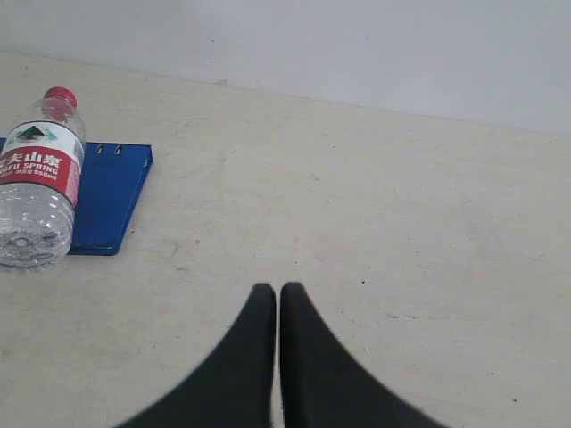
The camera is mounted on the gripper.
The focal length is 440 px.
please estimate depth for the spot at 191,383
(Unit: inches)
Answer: It's about 2.8in away.
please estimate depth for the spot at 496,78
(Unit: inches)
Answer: It's about 23.8in away.
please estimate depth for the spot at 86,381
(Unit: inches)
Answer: It's about 11.1in away.
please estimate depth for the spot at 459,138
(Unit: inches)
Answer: It's about 23.9in away.
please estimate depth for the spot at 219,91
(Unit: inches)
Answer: It's about 26.5in away.
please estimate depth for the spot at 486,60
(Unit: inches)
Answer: It's about 23.3in away.
